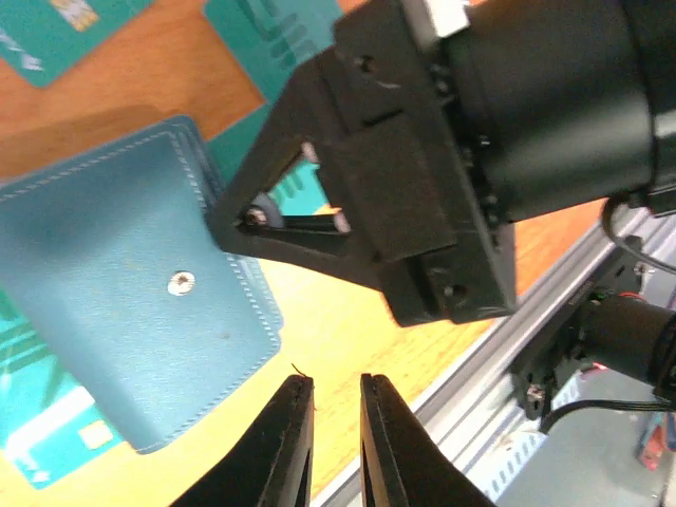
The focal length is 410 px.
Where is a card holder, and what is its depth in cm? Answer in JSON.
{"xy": [101, 229], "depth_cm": 13.2}
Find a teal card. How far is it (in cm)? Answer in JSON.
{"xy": [45, 34], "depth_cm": 12.6}
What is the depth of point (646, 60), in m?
0.073
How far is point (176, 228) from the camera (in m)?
0.146
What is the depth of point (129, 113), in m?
0.144
